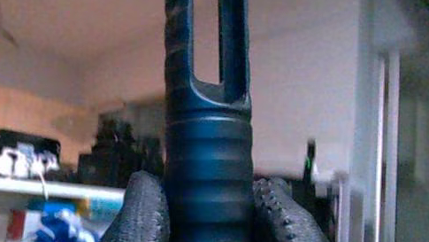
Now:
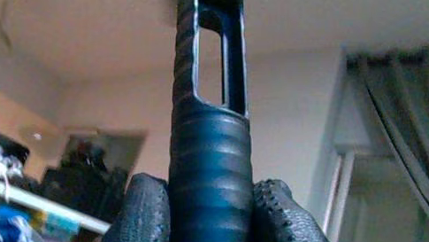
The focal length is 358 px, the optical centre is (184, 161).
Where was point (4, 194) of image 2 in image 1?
[44, 192]
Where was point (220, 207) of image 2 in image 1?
moved
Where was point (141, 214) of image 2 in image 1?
on the gripper
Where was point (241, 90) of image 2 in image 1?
on the gripper
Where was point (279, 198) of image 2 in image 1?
on the gripper
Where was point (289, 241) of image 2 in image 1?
on the gripper
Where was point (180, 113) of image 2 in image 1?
on the gripper
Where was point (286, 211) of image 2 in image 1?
on the gripper
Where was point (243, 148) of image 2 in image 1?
on the gripper
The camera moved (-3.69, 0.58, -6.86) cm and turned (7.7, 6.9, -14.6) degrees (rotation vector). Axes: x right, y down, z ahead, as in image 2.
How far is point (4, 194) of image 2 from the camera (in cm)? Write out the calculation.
Match in image 1: (44, 192)
Lens distortion: small
Corrected for the turn = (44, 192) rotated by (-7.7, -6.9, 14.6) degrees = (-21, 199)
Disparity in x = -21 - 4 = -25 px
Pixels from centre = -21 - 184 = -205 px
Depth = (focal length × move right - pixels from centre × move ahead) / disparity = (358 × (-3.69) - (-205) × (-6.86)) / (-25) = (-1321.02 - 1406.3) / (-25) = -2727.32 / (-25) = 109.1 cm
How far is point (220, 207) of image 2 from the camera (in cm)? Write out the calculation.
Match in image 1: it moved, so can't triangulate
Estimated depth ≈ 8.4 cm
